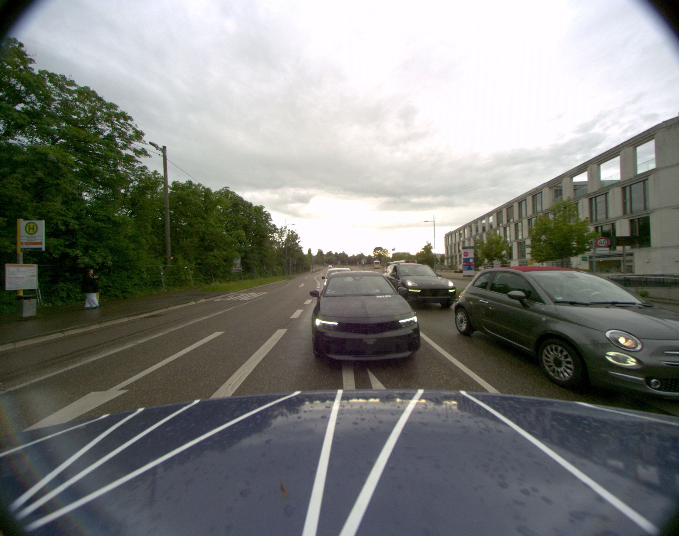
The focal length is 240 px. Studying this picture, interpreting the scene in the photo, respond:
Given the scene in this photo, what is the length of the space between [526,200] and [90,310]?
59644 millimetres

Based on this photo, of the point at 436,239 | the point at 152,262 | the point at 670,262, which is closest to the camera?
the point at 152,262

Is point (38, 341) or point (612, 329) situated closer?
point (612, 329)

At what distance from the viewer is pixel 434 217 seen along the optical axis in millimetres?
40487

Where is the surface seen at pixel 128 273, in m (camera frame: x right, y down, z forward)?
(-13.07, 0.17, 14.68)

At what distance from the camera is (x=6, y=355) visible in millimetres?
5504

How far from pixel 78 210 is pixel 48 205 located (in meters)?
1.42

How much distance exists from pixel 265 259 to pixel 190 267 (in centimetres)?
1835

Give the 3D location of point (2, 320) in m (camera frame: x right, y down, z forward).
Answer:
(-12.50, 1.82, 8.80)

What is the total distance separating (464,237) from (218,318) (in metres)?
81.8

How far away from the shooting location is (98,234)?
12316mm

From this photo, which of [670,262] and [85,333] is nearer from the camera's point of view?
[85,333]

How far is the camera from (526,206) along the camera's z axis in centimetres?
4509

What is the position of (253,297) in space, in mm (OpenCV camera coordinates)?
(-5609, 1748, 15352)

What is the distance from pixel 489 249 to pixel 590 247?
8.94 meters

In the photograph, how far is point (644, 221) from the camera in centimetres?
2666

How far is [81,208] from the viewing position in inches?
457

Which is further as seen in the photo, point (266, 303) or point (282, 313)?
point (266, 303)

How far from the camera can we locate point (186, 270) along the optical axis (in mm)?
21441

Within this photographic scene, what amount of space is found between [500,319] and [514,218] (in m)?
57.7

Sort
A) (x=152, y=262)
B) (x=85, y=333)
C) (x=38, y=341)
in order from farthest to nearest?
(x=152, y=262), (x=85, y=333), (x=38, y=341)

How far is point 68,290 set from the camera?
11.4 m

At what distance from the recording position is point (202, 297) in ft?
47.7
